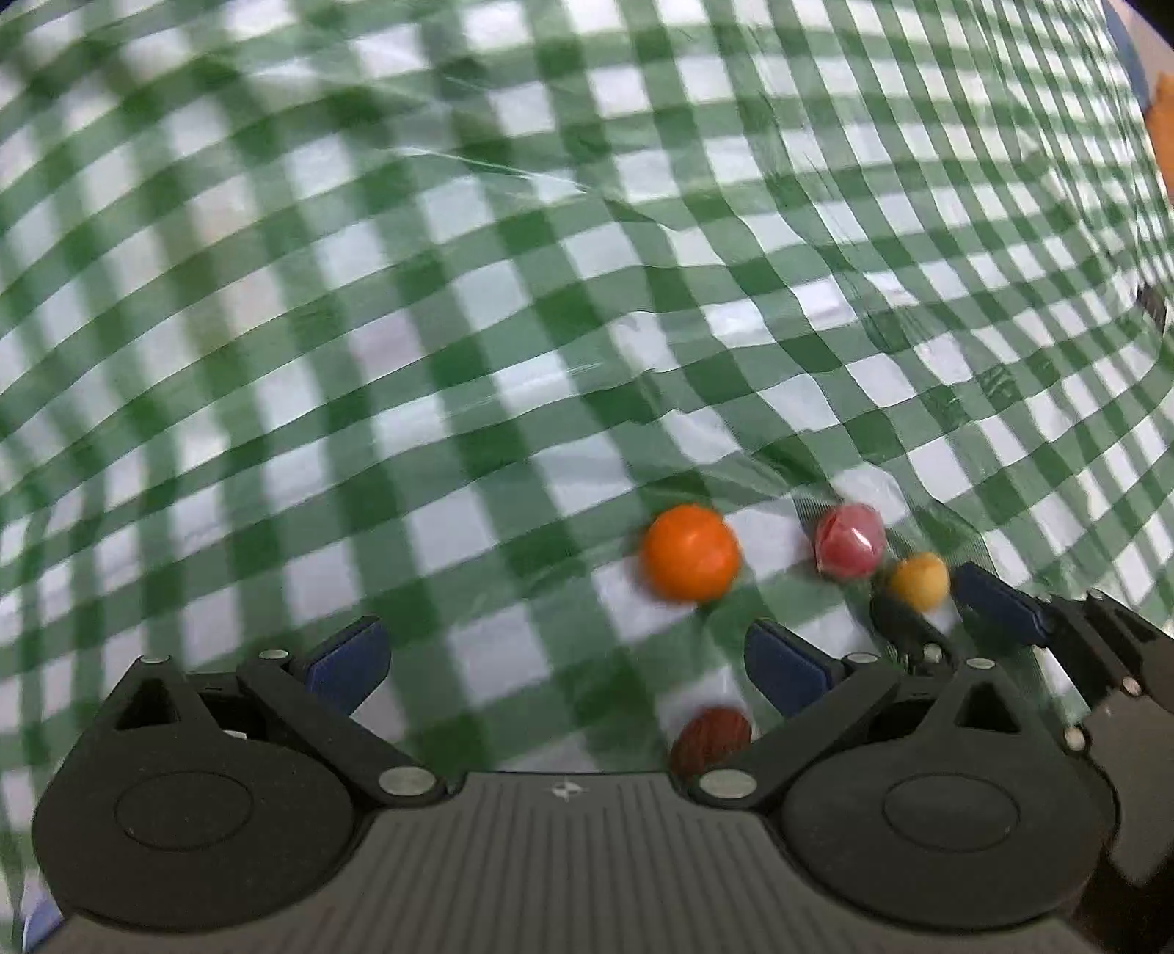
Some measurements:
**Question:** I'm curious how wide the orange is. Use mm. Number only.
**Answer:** 38

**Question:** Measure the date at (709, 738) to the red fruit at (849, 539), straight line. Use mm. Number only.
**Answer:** 94

